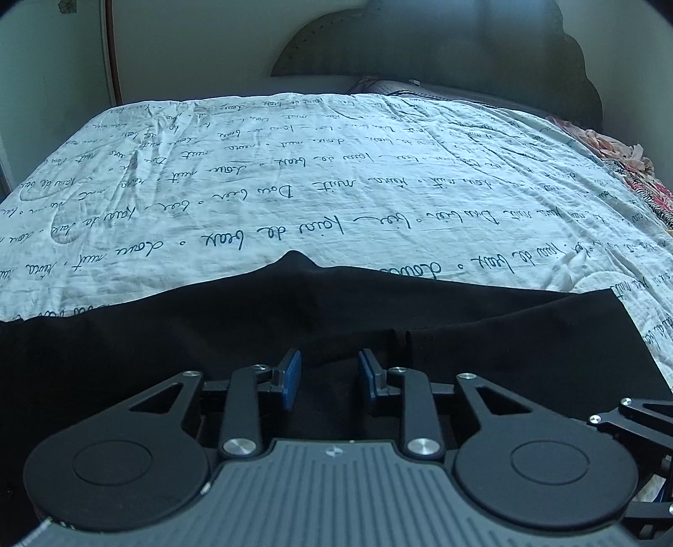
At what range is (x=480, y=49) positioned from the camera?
1055 mm

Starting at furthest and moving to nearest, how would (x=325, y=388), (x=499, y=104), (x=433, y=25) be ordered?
(x=499, y=104) → (x=433, y=25) → (x=325, y=388)

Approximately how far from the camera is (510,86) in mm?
1200

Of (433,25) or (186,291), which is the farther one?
(433,25)

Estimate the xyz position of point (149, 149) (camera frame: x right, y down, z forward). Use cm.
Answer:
(-27.0, -19.7, 37.6)

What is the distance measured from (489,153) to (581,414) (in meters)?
0.429

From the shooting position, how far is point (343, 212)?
0.919 feet

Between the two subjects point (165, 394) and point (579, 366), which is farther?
point (579, 366)

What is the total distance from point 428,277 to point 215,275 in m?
0.155

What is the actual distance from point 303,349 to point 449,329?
0.281 feet

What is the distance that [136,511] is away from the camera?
0.036 metres

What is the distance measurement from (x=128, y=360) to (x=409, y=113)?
60.6 cm

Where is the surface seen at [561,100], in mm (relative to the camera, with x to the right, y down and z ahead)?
(1353, -1074, 1239)

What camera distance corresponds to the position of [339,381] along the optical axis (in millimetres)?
155

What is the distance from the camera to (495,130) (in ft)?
1.767

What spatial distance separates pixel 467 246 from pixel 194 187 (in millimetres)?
277

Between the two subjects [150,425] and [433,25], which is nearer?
[150,425]

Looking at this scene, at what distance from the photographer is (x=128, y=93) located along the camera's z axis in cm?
101.1

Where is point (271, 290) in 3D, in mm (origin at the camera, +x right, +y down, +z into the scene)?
(-37, 5, 187)

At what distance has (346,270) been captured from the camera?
20.8 cm

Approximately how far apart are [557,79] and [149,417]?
2090mm

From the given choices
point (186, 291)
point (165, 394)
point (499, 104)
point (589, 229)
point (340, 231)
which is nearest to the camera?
point (165, 394)

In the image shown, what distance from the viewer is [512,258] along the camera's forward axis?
0.248m
